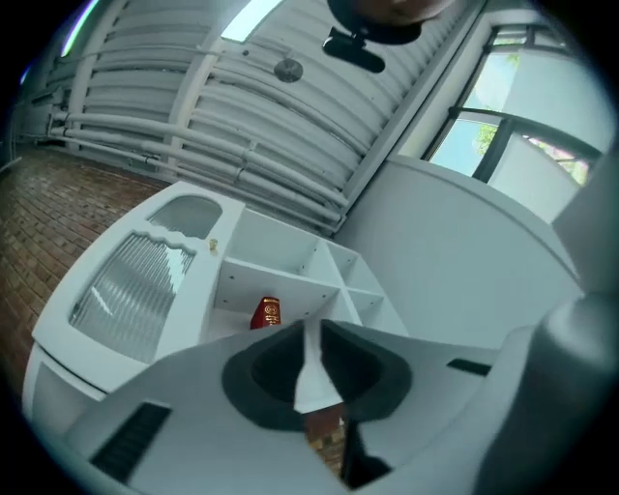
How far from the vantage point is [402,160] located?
1.106 metres

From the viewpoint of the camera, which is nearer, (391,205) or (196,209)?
(196,209)

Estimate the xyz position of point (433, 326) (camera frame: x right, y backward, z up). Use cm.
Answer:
(67.3, -59.4, -43.2)

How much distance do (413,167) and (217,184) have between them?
1650 mm

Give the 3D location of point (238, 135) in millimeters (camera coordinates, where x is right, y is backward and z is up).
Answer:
(-677, -1103, 1055)

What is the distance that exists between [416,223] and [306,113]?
132.4 cm

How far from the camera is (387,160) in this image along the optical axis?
4.247 feet

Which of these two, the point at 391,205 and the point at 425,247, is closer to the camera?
the point at 425,247

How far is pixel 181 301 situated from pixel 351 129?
1.729 meters

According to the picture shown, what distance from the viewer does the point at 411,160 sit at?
1028 millimetres

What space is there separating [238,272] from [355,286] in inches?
26.13

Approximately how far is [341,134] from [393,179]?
2.149 feet

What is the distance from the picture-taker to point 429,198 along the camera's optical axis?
84.9 centimetres

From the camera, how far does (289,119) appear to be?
107.9 cm

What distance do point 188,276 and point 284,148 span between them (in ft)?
4.687

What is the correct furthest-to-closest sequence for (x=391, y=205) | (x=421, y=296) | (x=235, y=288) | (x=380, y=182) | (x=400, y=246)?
(x=380, y=182), (x=391, y=205), (x=400, y=246), (x=421, y=296), (x=235, y=288)

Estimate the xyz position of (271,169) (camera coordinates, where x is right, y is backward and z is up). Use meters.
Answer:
(-0.294, -1.016, 0.590)

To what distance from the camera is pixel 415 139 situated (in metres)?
1.040

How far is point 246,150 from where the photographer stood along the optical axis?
915 mm

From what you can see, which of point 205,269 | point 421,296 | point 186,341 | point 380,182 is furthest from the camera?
point 380,182

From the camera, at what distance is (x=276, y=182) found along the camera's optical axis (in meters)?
1.158

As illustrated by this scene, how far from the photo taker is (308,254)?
0.732 m

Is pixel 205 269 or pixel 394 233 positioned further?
pixel 394 233
